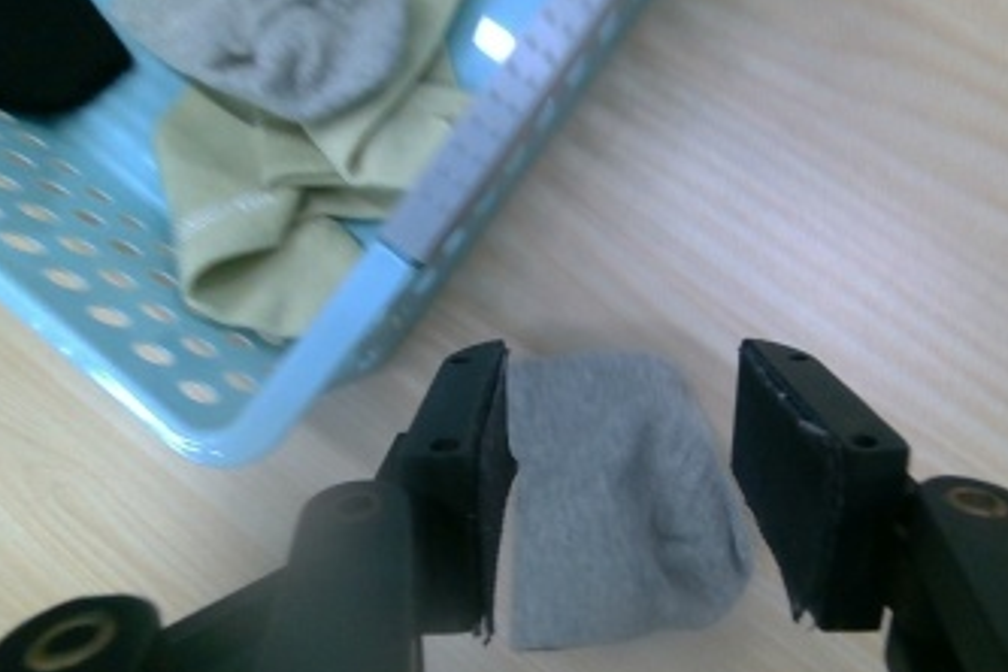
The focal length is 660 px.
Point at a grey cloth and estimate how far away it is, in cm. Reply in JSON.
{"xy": [649, 473], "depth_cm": 17.7}
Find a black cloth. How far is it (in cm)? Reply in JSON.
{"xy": [25, 49], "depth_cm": 21.5}
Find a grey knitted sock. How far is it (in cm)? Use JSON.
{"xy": [295, 49], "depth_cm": 19.2}
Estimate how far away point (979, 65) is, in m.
0.191
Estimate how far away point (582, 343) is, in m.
0.215
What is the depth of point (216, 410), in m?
0.156
